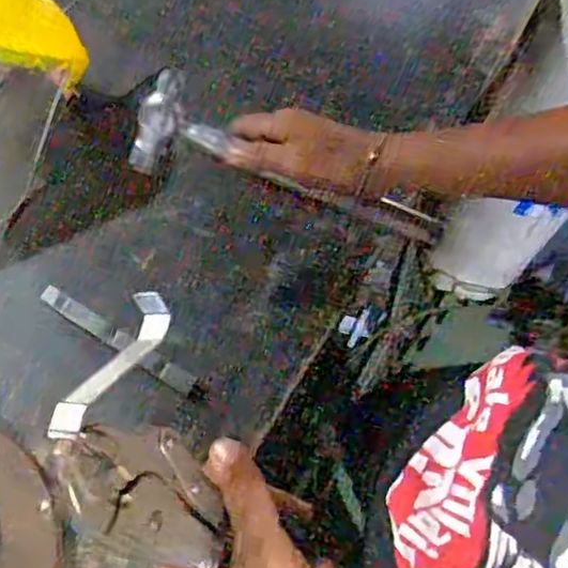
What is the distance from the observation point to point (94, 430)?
0.279 m

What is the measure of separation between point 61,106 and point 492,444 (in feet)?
1.829

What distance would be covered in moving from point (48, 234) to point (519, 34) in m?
0.669

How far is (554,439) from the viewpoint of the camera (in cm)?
40.4

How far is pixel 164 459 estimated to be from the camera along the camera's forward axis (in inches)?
12.51

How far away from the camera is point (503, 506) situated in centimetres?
40.3

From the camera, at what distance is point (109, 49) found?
3.589 ft

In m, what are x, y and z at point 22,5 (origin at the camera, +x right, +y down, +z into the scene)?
(-0.261, -0.278, 0.642)

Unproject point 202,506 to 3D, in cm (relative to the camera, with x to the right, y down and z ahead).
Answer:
(-4.2, 11.1, 33.8)

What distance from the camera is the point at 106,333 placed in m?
0.682

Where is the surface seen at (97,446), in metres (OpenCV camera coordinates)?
(-0.079, 0.069, 0.278)

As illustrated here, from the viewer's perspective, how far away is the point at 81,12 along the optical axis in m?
1.058

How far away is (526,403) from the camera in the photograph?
43.8 centimetres

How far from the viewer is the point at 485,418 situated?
1.524 ft

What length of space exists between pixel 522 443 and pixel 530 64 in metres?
0.702
